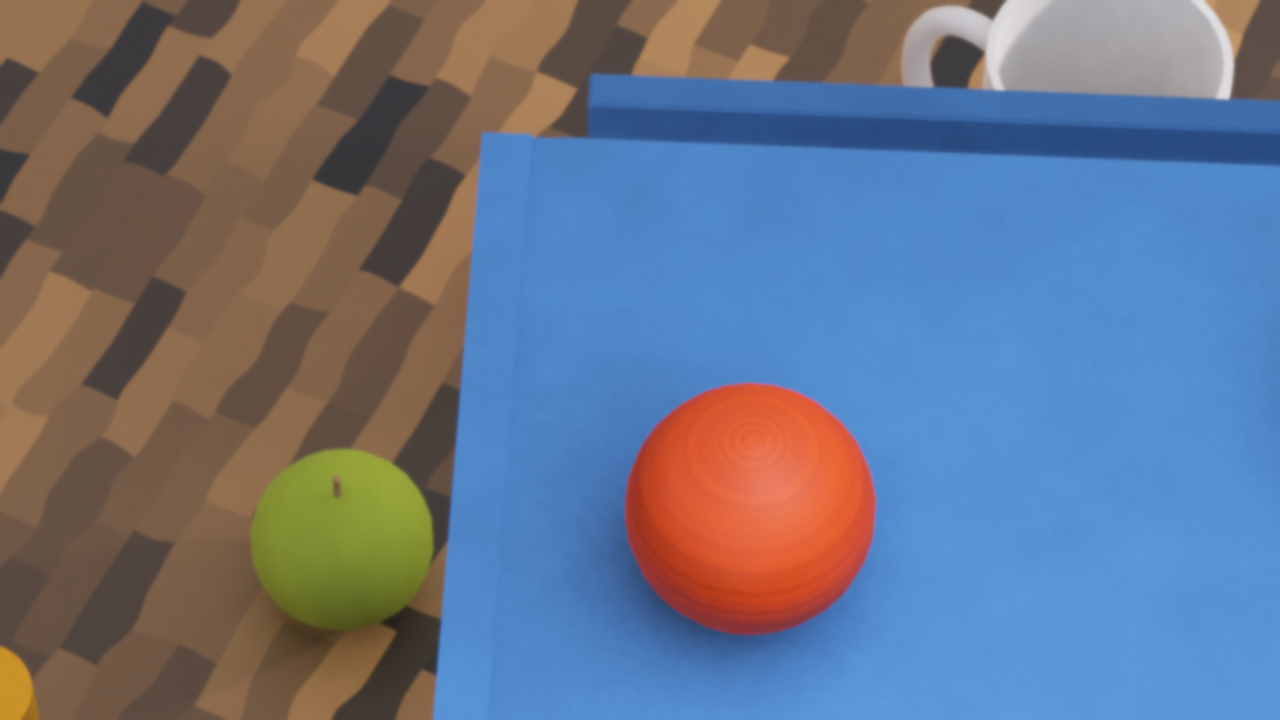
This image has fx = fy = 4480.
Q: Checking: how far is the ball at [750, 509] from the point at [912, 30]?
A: 60.4cm.
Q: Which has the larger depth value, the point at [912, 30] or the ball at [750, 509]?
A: The point at [912, 30].
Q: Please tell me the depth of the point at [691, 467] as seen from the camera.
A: 98.9cm.
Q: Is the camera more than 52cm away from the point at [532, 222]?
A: Yes.
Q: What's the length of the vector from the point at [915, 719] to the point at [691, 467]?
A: 8.1cm.
